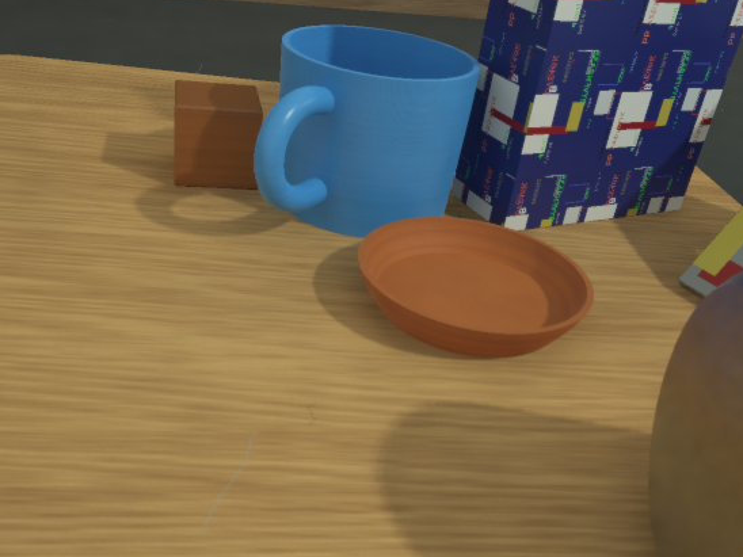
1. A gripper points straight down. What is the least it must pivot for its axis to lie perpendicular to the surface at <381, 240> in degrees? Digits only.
65
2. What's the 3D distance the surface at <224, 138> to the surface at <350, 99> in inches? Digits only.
2.6
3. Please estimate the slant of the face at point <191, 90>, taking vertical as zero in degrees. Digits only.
90
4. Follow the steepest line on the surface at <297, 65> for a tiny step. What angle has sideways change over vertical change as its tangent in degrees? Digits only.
1
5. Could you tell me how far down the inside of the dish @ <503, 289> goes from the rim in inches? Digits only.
0.4
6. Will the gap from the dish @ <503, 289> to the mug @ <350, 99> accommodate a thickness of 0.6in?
No
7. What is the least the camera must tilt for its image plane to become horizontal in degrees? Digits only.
61
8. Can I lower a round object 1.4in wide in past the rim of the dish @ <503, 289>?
Yes
